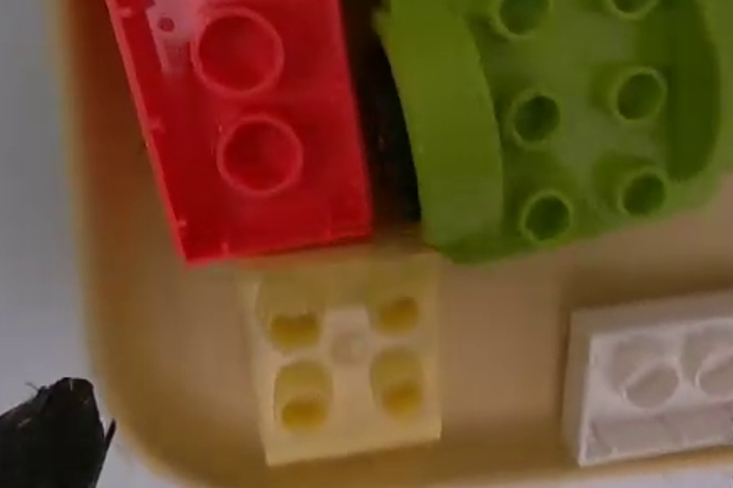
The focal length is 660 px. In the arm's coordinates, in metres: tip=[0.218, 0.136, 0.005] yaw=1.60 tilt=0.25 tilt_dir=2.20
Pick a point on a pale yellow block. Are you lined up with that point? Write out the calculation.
Pale yellow block: at (348, 358)
Going straight down, the gripper lands at: (395, 350)
Error right in the image ≈ -0.008 m
Error up in the image ≈ -0.001 m
Image right, in the arm's axes = (cos(yaw), sin(yaw)) = (cos(1.60), sin(1.60)) = (-0.029, 1.000)
Image up, in the arm's axes = (-sin(yaw), cos(yaw)) = (-1.000, -0.029)
Move = error right × image right + error up × image up = -0.008 × (-0.029, 1.000) + (-0.001) × (-1.000, -0.029) = (0.001, -0.008) m
Goal = tip + move = (0.218, 0.136) + (0.001, -0.008) = (0.219, 0.128) m
Distance to move = √(0.001² + (-0.008)²) = 0.008 m
Lined up (within 0.02 m)? 0.008 < 0.02, so yes
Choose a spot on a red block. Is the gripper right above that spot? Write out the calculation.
Red block: at (225, 25)
Going straight down, the gripper lands at: (395, 350)
Error right in the image ≈ -0.023 m
Error up in the image ≈ 0.054 m
Image right, in the arm's axes = (cos(yaw), sin(yaw)) = (cos(1.60), sin(1.60)) = (-0.029, 1.000)
Image up, in the arm's axes = (-sin(yaw), cos(yaw)) = (-1.000, -0.029)
Move = error right × image right + error up × image up = -0.023 × (-0.029, 1.000) + 0.054 × (-1.000, -0.029) = (-0.053, -0.025) m
Goal = tip + move = (0.218, 0.136) + (-0.053, -0.025) = (0.165, 0.111) m
Distance to move = √((-0.053)² + (-0.025)²) = 0.059 m
Lined up (within 0.02 m)? 0.059 ≥ 0.02, so no
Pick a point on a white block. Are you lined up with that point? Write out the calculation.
White block: at (703, 364)
Going straight down, the gripper lands at: (395, 350)
Error right in the image ≈ 0.068 m
Error up in the image ≈ -0.018 m
Image right, in the arm's axes = (cos(yaw), sin(yaw)) = (cos(1.60), sin(1.60)) = (-0.029, 1.000)
Image up, in the arm's axes = (-sin(yaw), cos(yaw)) = (-1.000, -0.029)
Move = error right × image right + error up × image up = 0.068 × (-0.029, 1.000) + (-0.018) × (-1.000, -0.029) = (0.016, 0.069) m
Goal = tip + move = (0.218, 0.136) + (0.016, 0.069) = (0.234, 0.205) m
Distance to move = √(0.016² + 0.069²) = 0.071 m
Lined up (within 0.02 m)? 0.071 ≥ 0.02, so no
